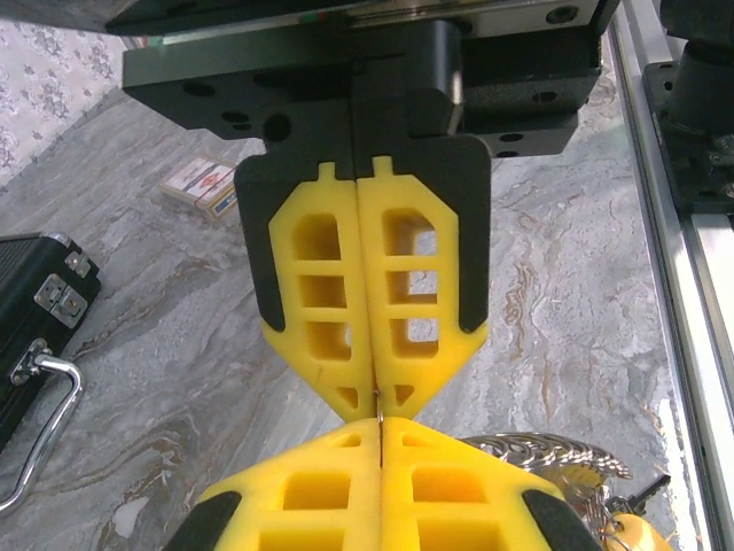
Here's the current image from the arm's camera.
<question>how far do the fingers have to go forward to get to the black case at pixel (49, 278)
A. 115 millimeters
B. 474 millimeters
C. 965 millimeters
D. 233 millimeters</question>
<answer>D</answer>
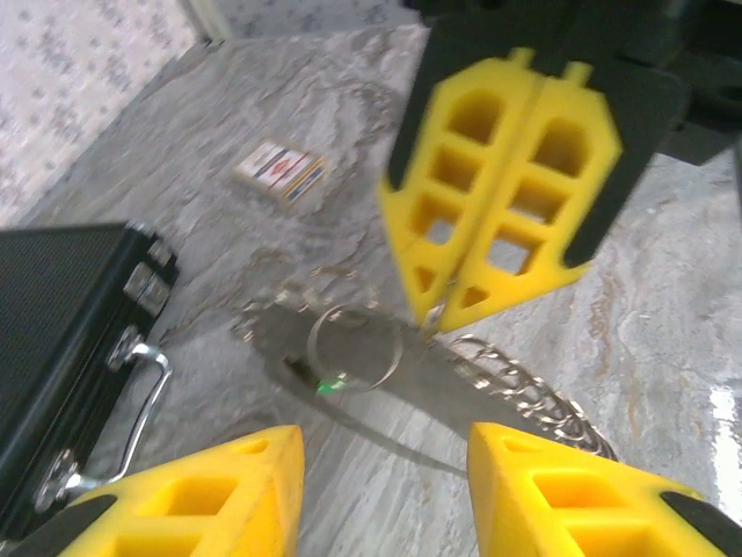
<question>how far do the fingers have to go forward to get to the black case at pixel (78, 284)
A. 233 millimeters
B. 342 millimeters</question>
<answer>A</answer>
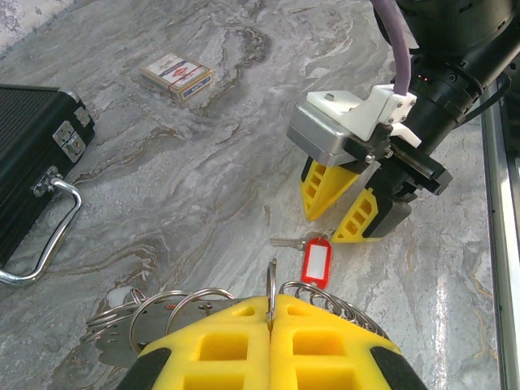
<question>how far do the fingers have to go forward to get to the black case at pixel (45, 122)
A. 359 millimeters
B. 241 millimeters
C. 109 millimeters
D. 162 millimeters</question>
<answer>B</answer>
